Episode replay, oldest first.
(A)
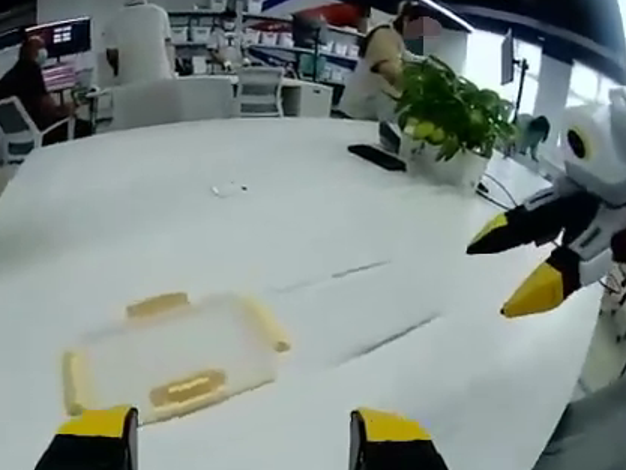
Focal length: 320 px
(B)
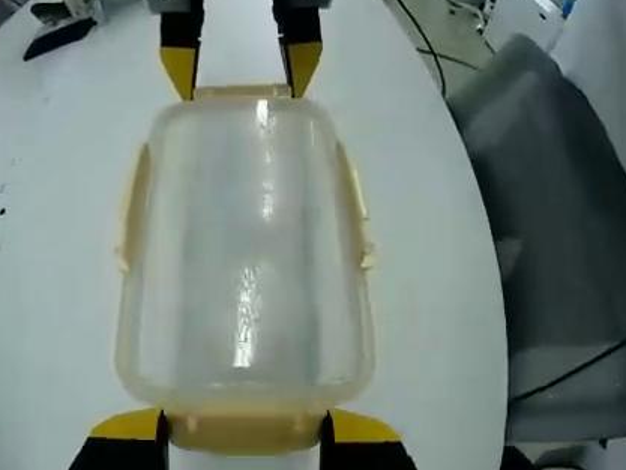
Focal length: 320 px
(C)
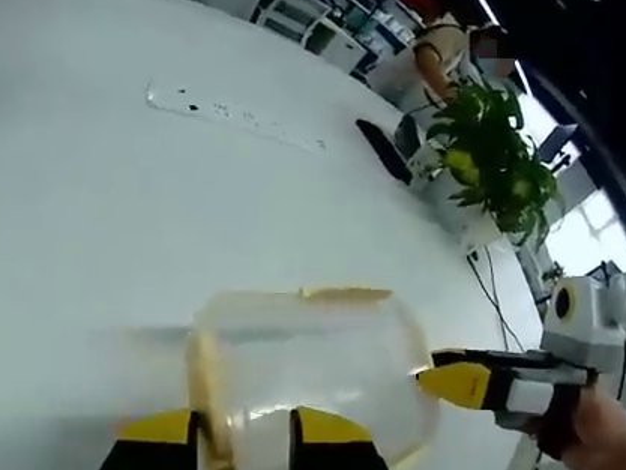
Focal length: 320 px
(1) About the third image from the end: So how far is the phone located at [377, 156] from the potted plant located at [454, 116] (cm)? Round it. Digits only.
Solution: 25
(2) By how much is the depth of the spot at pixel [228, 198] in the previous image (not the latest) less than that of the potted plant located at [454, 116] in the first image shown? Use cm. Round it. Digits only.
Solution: 57
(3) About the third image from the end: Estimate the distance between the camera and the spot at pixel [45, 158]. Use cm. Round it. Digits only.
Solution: 62
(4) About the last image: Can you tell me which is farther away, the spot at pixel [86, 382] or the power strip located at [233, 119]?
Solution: power strip located at [233, 119]
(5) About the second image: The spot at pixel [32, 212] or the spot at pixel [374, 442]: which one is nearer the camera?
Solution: spot at pixel [374, 442]
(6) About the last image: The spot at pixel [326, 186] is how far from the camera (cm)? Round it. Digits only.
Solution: 40
